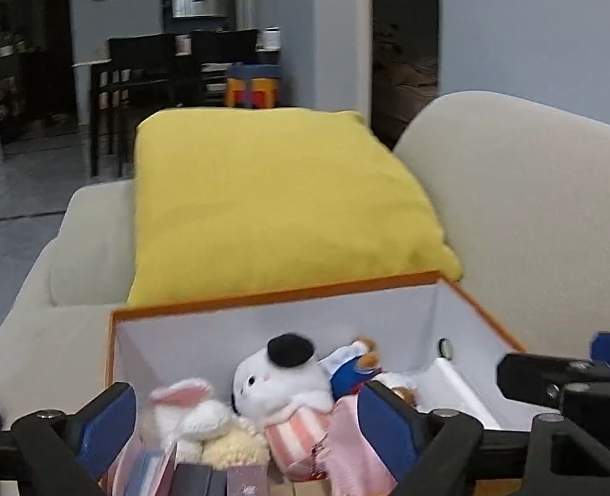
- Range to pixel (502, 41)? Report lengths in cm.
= 91.7
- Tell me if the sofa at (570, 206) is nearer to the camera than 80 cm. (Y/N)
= Y
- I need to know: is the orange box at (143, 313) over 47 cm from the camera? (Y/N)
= N
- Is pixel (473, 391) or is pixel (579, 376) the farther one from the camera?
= pixel (473, 391)
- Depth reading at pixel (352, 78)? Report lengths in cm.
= 208.4
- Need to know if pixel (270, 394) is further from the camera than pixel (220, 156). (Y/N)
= N
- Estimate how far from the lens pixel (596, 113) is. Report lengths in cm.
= 69.7
